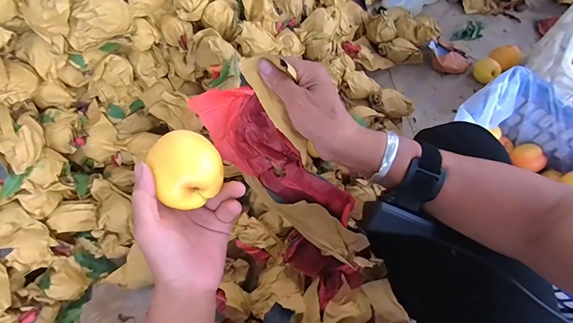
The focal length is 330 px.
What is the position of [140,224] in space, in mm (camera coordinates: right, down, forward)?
(-120, 52, 270)

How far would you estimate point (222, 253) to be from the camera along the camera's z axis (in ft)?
1.044

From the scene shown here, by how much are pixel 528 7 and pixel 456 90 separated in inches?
15.73

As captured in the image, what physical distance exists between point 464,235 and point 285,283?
0.384 m

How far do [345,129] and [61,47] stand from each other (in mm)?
620

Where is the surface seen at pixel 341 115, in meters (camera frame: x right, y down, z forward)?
(0.051, -0.042, 0.301)

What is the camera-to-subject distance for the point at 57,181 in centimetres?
66.4

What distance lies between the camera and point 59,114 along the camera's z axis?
69.5 cm

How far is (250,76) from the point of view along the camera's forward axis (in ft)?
1.057

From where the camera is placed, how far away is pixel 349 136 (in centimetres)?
29.7

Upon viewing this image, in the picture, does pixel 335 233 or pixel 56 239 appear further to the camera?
pixel 56 239

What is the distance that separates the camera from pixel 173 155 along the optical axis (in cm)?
28.5

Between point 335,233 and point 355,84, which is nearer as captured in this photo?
point 335,233

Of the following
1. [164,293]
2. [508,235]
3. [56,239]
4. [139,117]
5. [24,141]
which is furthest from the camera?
[139,117]

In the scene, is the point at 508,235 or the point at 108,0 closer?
the point at 508,235

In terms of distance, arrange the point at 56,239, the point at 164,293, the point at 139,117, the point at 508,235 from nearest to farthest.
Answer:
1. the point at 164,293
2. the point at 508,235
3. the point at 56,239
4. the point at 139,117

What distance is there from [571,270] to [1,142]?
84.7cm

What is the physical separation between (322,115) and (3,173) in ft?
2.127

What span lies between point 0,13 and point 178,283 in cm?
59.2

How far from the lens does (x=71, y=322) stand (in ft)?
2.336

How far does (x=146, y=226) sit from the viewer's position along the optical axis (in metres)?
0.271

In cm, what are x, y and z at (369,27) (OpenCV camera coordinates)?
(24.4, -39.2, 95.6)

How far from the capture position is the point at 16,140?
0.603 meters
